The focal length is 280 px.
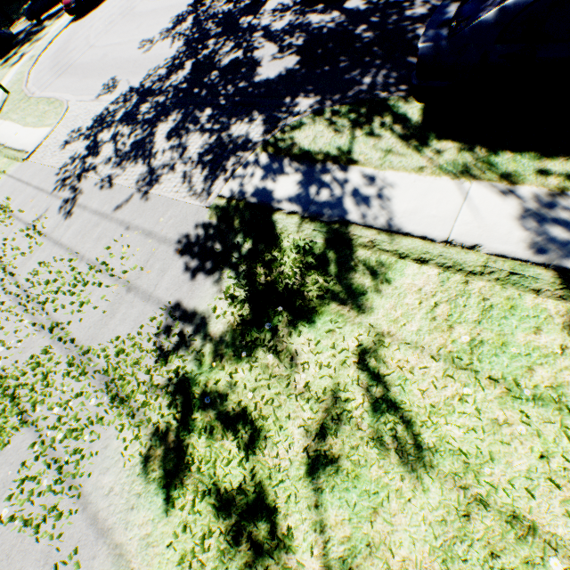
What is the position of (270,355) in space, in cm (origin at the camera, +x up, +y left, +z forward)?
(-97, 20, 392)

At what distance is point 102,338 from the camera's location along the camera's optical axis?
5.14 metres

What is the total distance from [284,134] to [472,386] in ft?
18.6

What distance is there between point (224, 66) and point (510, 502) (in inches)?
455

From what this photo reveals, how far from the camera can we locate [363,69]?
643 cm

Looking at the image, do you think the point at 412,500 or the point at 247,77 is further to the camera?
the point at 247,77

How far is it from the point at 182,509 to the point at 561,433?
4083 millimetres

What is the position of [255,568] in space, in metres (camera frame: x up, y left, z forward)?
(-2.92, 0.31, 2.93)

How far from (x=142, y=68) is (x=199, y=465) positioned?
1424 cm

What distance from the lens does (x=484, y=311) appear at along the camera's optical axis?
337cm

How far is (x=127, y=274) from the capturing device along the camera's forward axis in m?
5.76

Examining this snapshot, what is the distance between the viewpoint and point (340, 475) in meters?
3.07

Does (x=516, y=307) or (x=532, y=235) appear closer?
(x=516, y=307)

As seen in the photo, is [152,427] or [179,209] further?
[179,209]

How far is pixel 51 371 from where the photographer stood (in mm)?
5129

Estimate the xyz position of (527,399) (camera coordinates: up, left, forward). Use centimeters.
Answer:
(-115, -244, 287)

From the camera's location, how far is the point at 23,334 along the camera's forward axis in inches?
233

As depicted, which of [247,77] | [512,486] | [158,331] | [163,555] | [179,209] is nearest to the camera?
[512,486]

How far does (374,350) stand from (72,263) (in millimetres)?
6864

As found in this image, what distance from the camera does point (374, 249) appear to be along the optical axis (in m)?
4.20

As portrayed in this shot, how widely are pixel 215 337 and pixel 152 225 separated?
133 inches

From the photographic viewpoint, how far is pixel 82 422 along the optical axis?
444 centimetres

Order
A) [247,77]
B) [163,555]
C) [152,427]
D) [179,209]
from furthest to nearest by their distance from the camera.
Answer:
[247,77]
[179,209]
[152,427]
[163,555]
